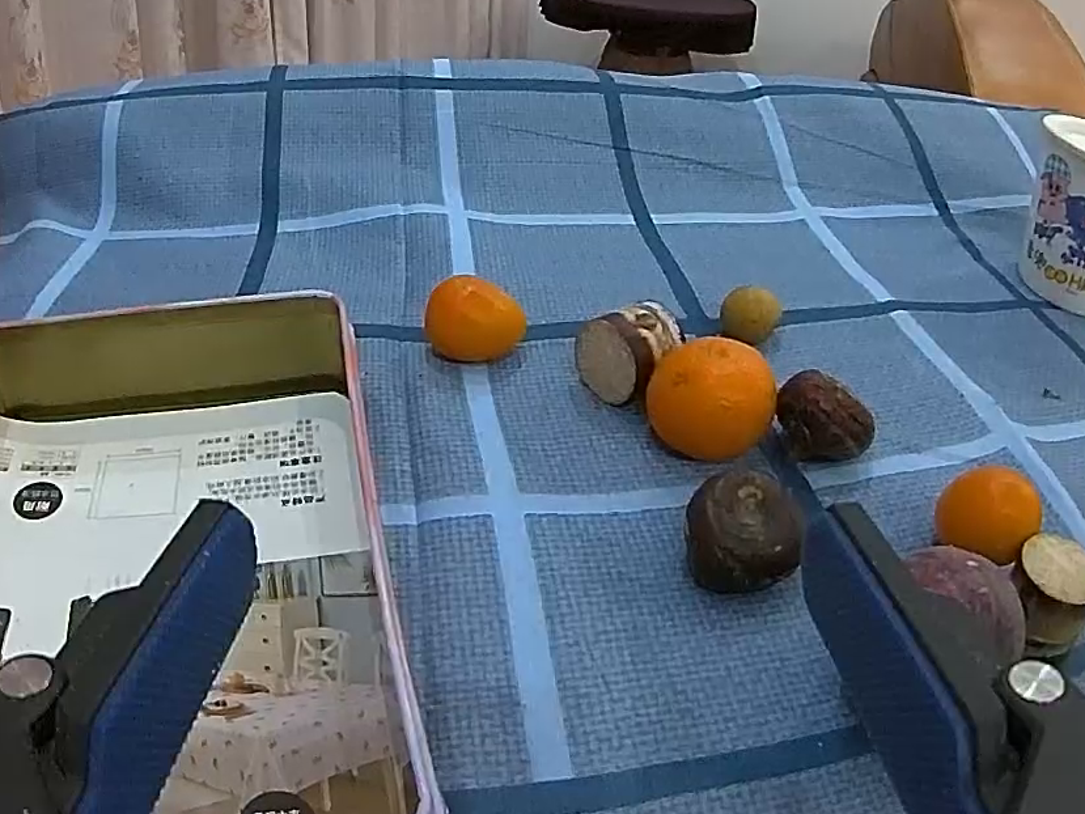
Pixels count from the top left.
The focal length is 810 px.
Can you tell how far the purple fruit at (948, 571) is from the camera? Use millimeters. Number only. 179
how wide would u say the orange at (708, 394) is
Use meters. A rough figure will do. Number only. 0.05
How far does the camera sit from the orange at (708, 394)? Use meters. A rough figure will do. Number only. 0.27
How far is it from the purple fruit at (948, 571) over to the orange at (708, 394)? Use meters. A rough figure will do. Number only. 0.11
